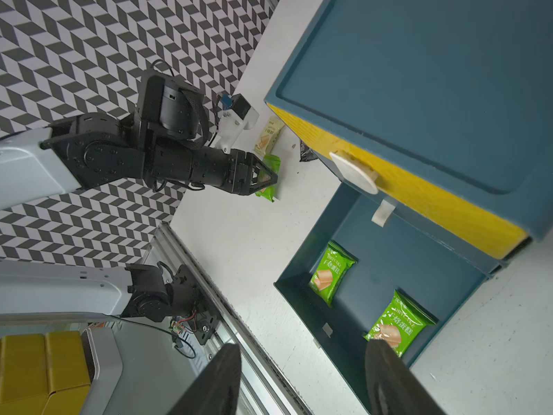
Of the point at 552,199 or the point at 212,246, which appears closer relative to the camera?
the point at 552,199

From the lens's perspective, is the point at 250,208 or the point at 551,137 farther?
the point at 250,208

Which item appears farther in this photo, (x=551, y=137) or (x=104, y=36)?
(x=104, y=36)

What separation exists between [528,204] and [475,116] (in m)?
0.043

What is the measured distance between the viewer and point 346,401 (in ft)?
0.938

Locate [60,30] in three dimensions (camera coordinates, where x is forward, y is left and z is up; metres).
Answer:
(0.483, 0.441, 0.335)

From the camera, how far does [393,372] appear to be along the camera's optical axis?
6.9cm

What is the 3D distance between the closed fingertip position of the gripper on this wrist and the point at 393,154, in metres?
0.099

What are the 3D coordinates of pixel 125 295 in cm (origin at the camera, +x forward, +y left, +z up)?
(37.5, 24.4, -13.4)

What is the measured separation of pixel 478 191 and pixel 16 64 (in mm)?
742

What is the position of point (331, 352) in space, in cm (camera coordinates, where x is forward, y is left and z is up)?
(26.6, -6.4, -15.7)

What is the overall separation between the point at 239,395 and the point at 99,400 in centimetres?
35.8

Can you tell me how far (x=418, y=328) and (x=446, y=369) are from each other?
1.67 inches

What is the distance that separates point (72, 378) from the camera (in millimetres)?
456

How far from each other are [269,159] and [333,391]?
0.361 m

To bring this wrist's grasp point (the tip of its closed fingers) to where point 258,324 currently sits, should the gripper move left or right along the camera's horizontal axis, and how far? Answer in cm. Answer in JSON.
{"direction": "left", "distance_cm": 3.5}

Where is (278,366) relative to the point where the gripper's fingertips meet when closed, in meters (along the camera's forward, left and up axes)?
(0.258, 0.003, -0.174)

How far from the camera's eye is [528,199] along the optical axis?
0.086 meters

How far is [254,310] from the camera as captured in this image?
0.401 metres

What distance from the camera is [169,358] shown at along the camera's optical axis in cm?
45.3

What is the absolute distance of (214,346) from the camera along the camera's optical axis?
414 mm

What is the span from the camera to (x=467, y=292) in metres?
0.248

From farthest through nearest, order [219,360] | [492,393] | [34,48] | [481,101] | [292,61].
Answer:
[34,48] → [492,393] → [292,61] → [481,101] → [219,360]

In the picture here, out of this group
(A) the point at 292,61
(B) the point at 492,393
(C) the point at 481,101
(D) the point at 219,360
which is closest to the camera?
(D) the point at 219,360

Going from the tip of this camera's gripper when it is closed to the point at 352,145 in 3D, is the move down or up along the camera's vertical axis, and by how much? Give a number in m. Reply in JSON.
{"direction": "up", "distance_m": 0.087}

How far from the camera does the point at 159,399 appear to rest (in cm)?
43.4

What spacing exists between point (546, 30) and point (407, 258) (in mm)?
235
